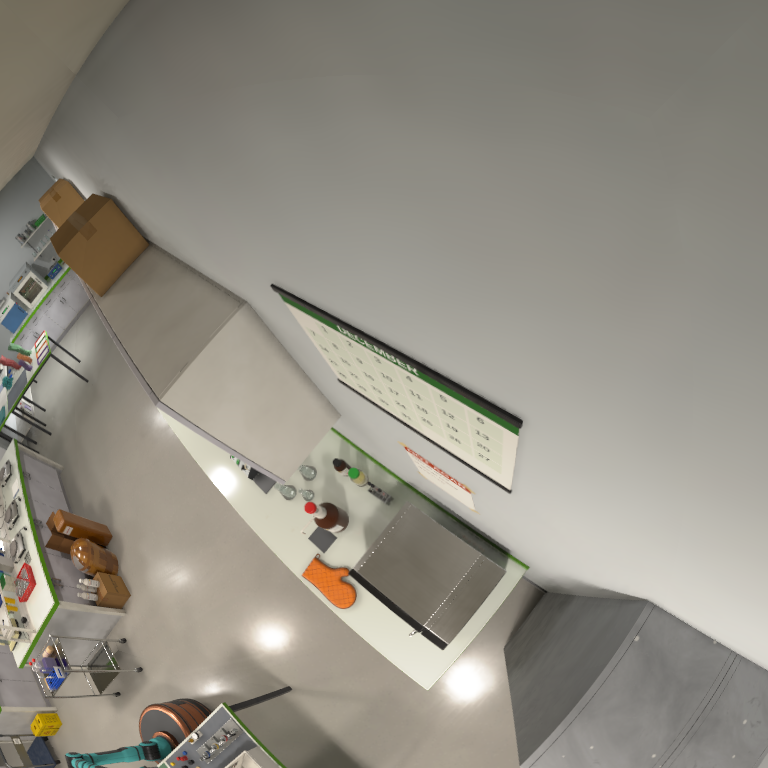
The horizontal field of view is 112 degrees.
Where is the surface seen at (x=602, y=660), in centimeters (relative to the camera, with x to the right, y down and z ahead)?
(47.2, 59.7, 61.1)

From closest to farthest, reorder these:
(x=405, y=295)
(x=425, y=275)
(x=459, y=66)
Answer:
(x=459, y=66) → (x=425, y=275) → (x=405, y=295)

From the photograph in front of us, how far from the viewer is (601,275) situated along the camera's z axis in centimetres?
17.3

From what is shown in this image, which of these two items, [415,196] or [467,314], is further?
[467,314]

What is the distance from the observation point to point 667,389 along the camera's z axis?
0.642 ft

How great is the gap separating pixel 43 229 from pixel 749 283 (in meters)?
8.158

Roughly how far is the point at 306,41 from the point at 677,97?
0.182 m

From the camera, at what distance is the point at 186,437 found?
7.820 ft

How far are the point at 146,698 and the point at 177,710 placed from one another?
0.848 meters

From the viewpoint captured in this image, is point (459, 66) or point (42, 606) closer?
point (459, 66)

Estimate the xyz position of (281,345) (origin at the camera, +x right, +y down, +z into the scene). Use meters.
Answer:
(-0.264, -0.099, 0.990)

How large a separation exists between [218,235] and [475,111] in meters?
0.544

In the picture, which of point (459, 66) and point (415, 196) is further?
point (415, 196)

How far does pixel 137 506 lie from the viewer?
128.24 inches

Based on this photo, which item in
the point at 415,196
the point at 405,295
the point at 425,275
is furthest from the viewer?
the point at 405,295

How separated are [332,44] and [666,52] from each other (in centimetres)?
15.7

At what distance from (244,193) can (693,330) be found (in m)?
0.418

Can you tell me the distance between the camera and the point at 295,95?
0.655ft

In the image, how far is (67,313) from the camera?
534.0cm

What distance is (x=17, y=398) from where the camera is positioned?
11.962 feet

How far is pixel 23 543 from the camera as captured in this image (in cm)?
233.8

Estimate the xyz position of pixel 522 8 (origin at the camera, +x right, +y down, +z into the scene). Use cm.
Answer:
(4.9, -13.2, 8.7)

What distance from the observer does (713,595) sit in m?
0.361
